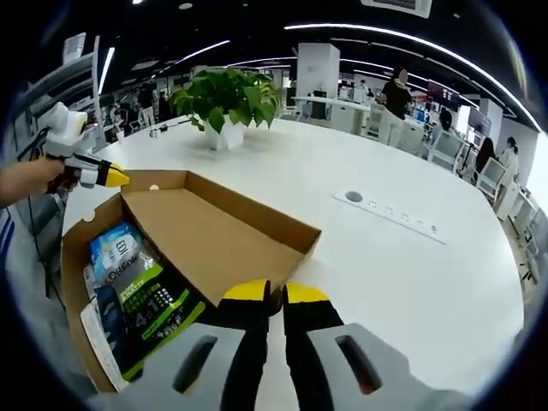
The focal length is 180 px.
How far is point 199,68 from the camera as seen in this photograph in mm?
4743

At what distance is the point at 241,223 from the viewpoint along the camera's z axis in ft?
0.905

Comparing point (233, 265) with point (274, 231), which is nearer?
point (233, 265)

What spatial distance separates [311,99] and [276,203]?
3.293 meters

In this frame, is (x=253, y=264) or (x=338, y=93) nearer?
(x=253, y=264)

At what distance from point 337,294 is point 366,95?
5559 millimetres

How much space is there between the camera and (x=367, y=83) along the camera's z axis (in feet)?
15.022

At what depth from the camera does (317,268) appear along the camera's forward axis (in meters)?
0.236

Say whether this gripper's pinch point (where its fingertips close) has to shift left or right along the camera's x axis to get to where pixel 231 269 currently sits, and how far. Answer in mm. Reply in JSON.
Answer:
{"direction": "left", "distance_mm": 55}

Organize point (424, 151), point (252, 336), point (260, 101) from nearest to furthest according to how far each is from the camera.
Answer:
point (252, 336)
point (260, 101)
point (424, 151)

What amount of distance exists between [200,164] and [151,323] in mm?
464

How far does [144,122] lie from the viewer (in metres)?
3.771

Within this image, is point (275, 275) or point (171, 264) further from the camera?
point (275, 275)

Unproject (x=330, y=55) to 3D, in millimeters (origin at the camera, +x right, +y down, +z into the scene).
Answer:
(1615, -4255, 3731)

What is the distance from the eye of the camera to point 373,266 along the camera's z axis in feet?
0.756

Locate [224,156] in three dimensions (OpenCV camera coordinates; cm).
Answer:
(-15.9, -14.7, 54.6)

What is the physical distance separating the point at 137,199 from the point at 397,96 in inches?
103.94

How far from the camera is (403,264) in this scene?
0.226 metres

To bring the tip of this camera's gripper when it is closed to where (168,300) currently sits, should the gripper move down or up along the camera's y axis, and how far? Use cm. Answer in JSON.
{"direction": "down", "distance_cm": 3.3}

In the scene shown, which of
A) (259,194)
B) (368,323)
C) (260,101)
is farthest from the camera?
(260,101)

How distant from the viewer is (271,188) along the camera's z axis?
1.290 feet

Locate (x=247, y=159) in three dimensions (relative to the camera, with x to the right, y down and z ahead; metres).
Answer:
(-0.083, -0.127, 0.521)

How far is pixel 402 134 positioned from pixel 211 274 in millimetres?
2763

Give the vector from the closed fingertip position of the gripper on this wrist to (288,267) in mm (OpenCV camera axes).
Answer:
(5, 22, 76)

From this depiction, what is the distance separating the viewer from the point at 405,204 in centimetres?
35.4

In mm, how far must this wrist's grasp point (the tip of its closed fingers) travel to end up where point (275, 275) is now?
60

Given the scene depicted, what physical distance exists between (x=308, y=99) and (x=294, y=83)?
2.656 m
